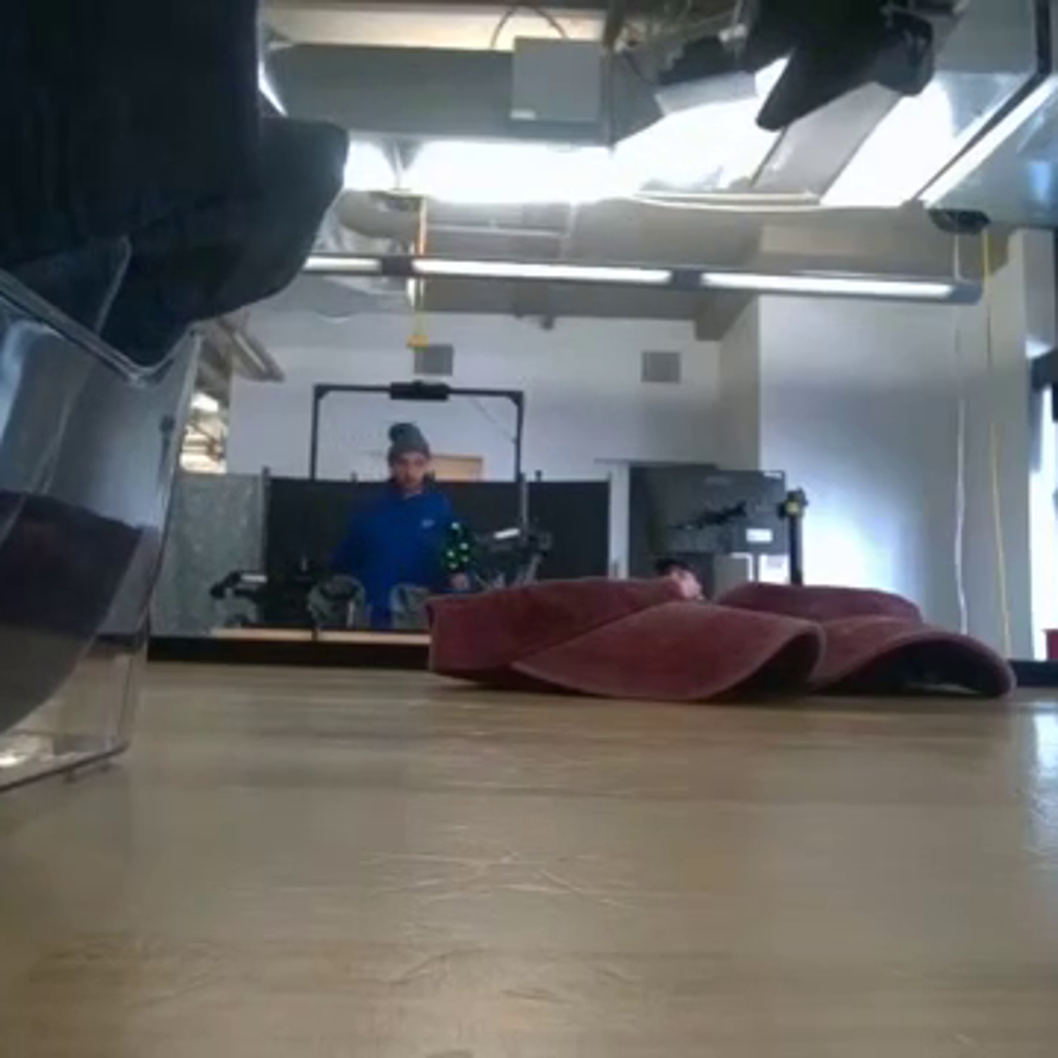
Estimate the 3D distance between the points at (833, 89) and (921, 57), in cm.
5.7
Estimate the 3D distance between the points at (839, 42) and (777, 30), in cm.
6.6
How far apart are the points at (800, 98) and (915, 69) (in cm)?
7.2
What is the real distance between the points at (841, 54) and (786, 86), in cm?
2.9
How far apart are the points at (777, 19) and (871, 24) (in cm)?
7.5
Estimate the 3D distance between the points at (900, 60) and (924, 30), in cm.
2.5
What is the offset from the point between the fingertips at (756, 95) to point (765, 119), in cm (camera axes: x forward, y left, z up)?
1.9, -0.9, -0.3
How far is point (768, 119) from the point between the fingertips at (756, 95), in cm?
2.1
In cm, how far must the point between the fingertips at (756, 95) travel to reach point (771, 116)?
2.1
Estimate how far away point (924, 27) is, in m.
0.476
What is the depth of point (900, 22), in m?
0.484
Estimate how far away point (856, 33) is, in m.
0.459
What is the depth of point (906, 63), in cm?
47.0
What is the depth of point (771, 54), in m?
0.416
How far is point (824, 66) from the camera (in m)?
0.459
